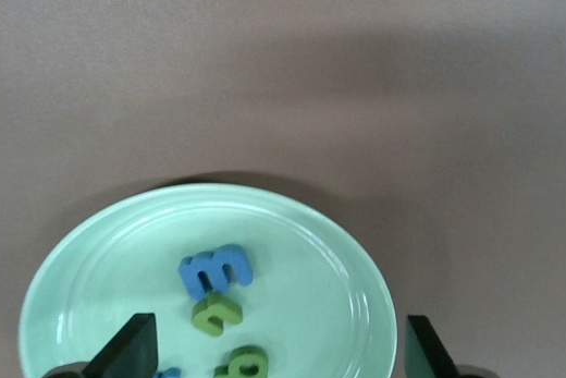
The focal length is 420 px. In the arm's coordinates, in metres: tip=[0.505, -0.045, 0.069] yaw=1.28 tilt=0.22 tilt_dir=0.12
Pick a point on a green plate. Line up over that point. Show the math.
Green plate: pixel (317, 304)
Spot straight below the gripper: (276, 252)
Gap right in the picture ≈ 0.023 m
Gap up in the picture ≈ -0.037 m
Picture right, in the arm's axes = (cos(yaw), sin(yaw)) = (cos(1.28), sin(1.28)) = (0.287, 0.958)
Picture up, in the arm's axes = (-sin(yaw), cos(yaw)) = (-0.958, 0.287)
Move = gap right × picture right + gap up × picture up = 0.023 × (0.287, 0.958) + (-0.037) × (-0.958, 0.287) = (0.042, 0.011) m
New position = tip + move = (0.505, -0.045) + (0.042, 0.011) = (0.547, -0.034) m
Distance to move = √(0.042² + 0.011²) = 0.043 m
Lined up before the move (within 0.02 m)? 0.043 ≥ 0.02, so no
